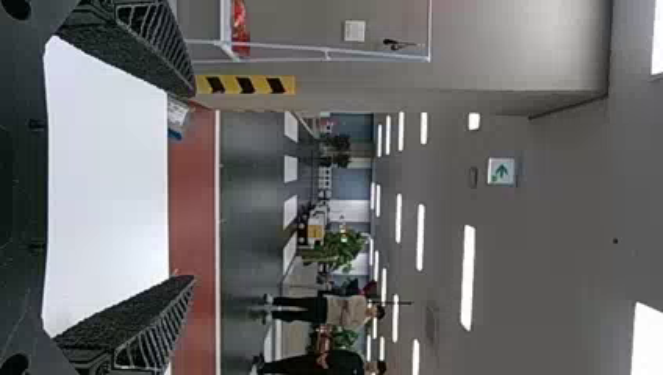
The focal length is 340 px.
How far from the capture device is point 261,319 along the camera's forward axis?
5.08 metres

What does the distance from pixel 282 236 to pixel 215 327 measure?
3582 millimetres

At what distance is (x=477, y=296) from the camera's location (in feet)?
12.83

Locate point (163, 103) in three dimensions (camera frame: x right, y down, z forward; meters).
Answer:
(-0.270, -0.132, 0.540)

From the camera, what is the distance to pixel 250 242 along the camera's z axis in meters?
4.43

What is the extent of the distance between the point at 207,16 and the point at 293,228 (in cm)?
646.2

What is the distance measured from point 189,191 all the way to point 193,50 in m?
1.03

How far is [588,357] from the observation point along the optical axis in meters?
2.17

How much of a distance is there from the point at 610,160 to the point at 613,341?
107.6 centimetres

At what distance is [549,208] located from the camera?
102.22 inches

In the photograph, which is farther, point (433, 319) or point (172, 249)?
point (433, 319)

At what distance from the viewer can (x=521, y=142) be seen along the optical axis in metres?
3.01

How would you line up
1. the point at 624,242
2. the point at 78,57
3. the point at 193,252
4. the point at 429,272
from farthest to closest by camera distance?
the point at 429,272 > the point at 193,252 > the point at 624,242 > the point at 78,57

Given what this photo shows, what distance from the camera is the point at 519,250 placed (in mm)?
3030

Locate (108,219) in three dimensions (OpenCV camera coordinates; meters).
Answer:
(-0.286, 0.043, 0.431)

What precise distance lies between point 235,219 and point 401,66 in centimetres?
251.0

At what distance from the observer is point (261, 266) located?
16.561ft

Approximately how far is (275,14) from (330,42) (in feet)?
1.25

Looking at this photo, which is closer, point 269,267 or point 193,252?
point 193,252

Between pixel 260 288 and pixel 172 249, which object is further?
pixel 260 288

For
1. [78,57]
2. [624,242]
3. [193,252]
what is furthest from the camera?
[193,252]

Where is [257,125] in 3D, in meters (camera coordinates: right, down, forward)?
(-1.013, -0.822, 4.608)

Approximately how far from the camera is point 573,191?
2337 mm
